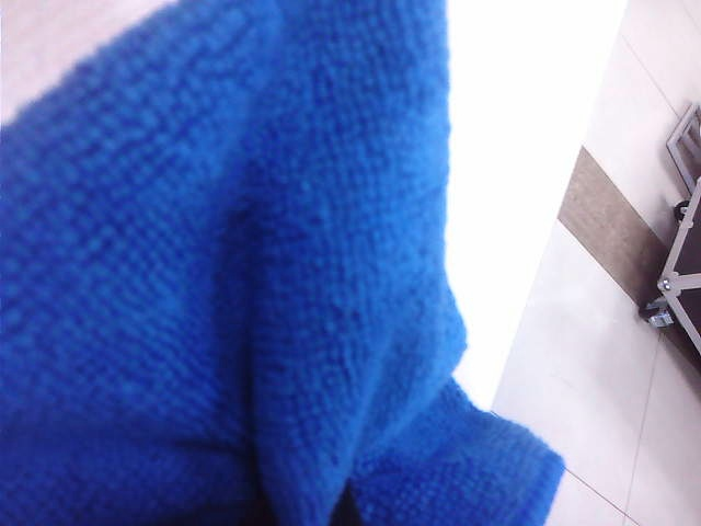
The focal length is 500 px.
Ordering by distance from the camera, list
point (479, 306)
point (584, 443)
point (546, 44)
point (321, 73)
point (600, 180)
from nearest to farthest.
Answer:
point (321, 73)
point (479, 306)
point (546, 44)
point (584, 443)
point (600, 180)

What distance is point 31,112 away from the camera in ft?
0.22

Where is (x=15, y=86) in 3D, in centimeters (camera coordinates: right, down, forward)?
(-6.1, -3.2, 8.8)

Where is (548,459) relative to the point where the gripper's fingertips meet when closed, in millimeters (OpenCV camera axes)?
(45, -1, 0)

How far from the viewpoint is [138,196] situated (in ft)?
0.23

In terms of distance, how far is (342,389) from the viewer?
0.257 feet

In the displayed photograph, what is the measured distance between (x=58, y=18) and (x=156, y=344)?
66 mm

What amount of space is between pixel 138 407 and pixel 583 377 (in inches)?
61.45

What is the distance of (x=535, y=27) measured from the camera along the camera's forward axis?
181mm

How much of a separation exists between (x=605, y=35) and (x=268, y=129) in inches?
7.72

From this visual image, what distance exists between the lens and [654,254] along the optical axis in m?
1.78

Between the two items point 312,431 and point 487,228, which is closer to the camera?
point 312,431

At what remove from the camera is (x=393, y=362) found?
8.4 cm

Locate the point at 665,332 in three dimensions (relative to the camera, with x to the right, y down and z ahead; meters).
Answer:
(1.065, 0.238, 1.743)

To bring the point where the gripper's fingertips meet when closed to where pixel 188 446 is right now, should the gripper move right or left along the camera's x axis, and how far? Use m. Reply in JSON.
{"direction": "left", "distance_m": 0.019}

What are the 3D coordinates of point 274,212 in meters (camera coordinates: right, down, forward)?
(-0.013, -0.008, 0.073)

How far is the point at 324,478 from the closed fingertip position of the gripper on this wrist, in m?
0.02

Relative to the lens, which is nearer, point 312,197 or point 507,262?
point 312,197

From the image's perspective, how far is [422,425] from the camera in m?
0.09

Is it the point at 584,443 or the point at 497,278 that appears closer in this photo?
the point at 497,278

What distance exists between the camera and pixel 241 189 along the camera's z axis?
0.242ft

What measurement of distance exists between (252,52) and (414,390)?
60 millimetres

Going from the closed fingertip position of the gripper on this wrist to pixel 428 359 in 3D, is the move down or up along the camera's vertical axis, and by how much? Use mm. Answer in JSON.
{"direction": "up", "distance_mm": 21}

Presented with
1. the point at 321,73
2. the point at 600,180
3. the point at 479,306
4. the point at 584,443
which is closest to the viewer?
the point at 321,73

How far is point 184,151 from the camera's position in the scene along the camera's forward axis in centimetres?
6.9

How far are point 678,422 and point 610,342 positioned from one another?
457 mm

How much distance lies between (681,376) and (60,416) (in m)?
2.09
